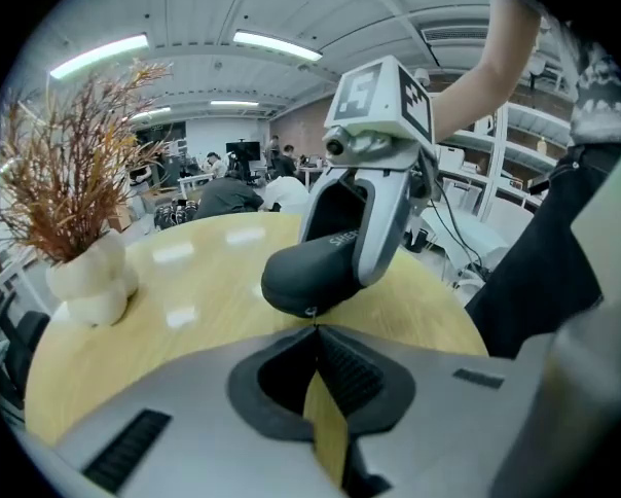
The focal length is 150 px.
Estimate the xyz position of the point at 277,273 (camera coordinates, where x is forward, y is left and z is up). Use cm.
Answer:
(10.9, 2.4, -1.7)

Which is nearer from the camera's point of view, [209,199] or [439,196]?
[209,199]

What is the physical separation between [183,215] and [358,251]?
7.392 ft

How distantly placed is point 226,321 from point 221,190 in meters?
1.353

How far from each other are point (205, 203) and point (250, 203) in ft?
1.329

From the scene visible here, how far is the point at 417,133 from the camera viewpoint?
84mm

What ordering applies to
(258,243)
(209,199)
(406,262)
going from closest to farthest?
(406,262)
(258,243)
(209,199)

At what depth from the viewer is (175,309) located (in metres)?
0.126

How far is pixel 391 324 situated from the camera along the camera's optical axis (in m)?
0.125

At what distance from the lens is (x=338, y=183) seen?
15.5cm

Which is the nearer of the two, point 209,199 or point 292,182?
point 209,199

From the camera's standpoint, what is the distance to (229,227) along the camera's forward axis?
1.009 feet

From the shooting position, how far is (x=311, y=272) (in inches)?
4.20

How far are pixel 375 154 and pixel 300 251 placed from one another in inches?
3.98

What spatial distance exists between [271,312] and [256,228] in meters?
0.206

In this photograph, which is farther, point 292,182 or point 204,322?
point 292,182

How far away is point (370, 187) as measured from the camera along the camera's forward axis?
0.119m

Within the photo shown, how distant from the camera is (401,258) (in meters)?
0.220

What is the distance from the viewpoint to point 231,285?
0.164 meters

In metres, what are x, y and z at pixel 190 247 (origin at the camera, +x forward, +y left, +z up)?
(0.235, 0.211, 0.003)

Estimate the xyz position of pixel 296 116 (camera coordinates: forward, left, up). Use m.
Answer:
(3.634, 0.416, 3.785)

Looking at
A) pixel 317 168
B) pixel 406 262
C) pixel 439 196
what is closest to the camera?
pixel 406 262

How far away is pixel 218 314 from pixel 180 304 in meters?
0.051
